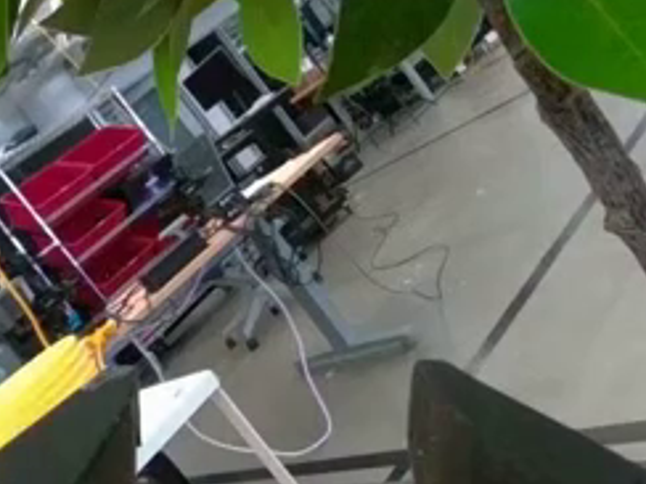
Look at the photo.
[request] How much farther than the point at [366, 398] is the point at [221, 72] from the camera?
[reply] ~2.03 m.
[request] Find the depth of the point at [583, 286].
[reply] ~2.76 m.
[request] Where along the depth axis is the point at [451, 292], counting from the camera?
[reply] ~3.38 m.
